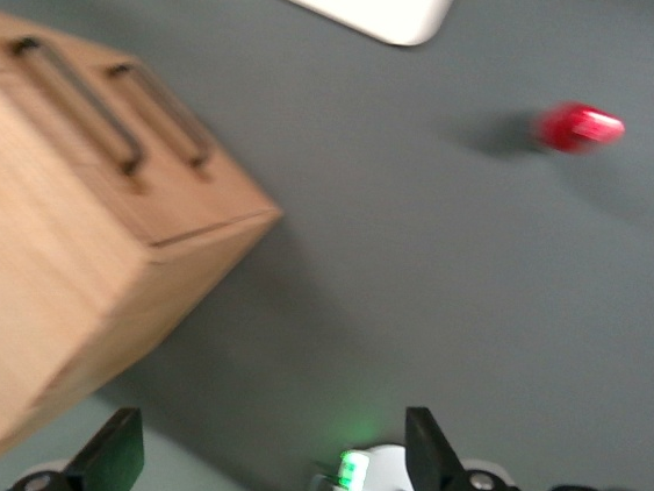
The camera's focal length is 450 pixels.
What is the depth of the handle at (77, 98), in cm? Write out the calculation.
Real size ≈ 15.8 cm
Edges: (22, 38), (138, 164)
Size in the image = √((138 - 22)² + (164 - 38)²) = 171 px
Depth = focal length · real size / size in the image = 450 · 15.8 / 171 = 41.6 cm
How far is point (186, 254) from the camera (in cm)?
41.6
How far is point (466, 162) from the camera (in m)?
0.597
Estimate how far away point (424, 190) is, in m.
0.621
